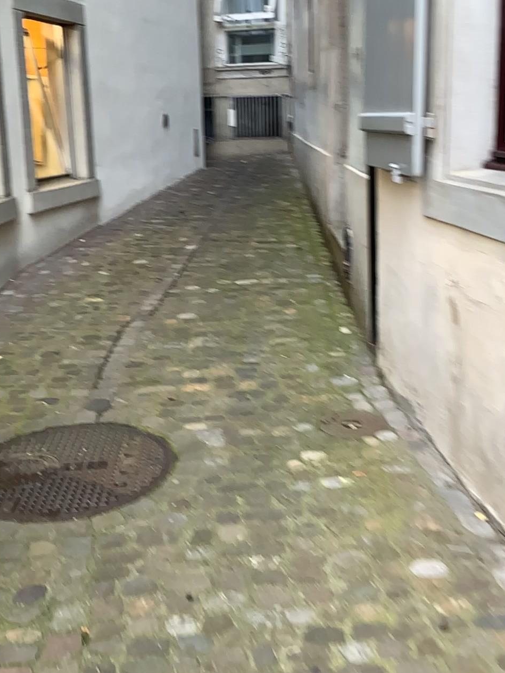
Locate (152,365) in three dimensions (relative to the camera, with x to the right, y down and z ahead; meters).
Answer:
(-0.47, 0.13, 4.00)

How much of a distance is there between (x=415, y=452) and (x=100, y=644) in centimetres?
137

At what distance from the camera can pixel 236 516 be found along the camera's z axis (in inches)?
105

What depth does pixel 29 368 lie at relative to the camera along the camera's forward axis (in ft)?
13.1

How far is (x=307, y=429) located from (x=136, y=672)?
4.57 ft

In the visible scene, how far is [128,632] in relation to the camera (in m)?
2.17

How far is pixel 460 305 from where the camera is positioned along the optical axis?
2.73m

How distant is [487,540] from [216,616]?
2.70ft

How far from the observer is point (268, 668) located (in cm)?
204

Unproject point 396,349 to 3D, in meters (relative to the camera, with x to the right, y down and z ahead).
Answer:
(0.59, 0.05, 3.54)

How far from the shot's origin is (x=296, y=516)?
266 cm

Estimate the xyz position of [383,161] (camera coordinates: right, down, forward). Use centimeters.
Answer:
(49, -65, 315)

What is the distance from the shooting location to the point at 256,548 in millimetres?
2494

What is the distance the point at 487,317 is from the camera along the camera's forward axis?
2.51 m

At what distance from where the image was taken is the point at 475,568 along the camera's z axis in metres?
2.37

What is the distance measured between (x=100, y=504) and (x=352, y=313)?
207cm
